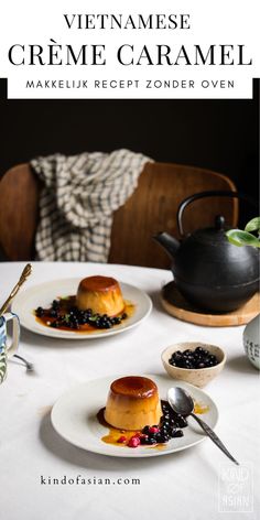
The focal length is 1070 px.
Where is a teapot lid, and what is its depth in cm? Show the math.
Position in the image: (213, 231)
Edge pixels: (196, 239), (226, 226)
Size in pixels = √((226 − 196)² + (239 − 226)²) = 33 px
Real size ≈ 5.1 cm
Depth = focal length × real size / size in pixels = 1070 × 5.1 / 33 = 165.4 cm
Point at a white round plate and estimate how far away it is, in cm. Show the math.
Position in the image: (90, 431)
Edge pixels: (51, 418), (216, 420)
Size in pixels = √((216 − 51)² + (420 − 418)²) = 165 px
Real size ≈ 20.9 cm
Depth = focal length × real size / size in pixels = 1070 × 20.9 / 165 = 135.5 cm
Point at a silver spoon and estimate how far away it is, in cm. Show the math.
Position in the image: (187, 409)
Edge pixels: (170, 388), (238, 464)
Size in pixels = √((238 − 170)² + (464 − 388)²) = 102 px
Real size ≈ 13.1 cm
Depth = focal length × real size / size in pixels = 1070 × 13.1 / 102 = 137.4 cm
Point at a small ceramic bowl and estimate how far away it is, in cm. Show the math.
Position in the image: (194, 372)
Edge pixels: (162, 361), (223, 366)
Size in pixels = √((223 − 162)² + (366 − 361)²) = 61 px
Real size ≈ 8.2 cm
Depth = focal length × real size / size in pixels = 1070 × 8.2 / 61 = 143.8 cm
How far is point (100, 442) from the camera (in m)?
1.307
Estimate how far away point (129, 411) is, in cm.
132.7
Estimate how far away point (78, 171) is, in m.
2.437
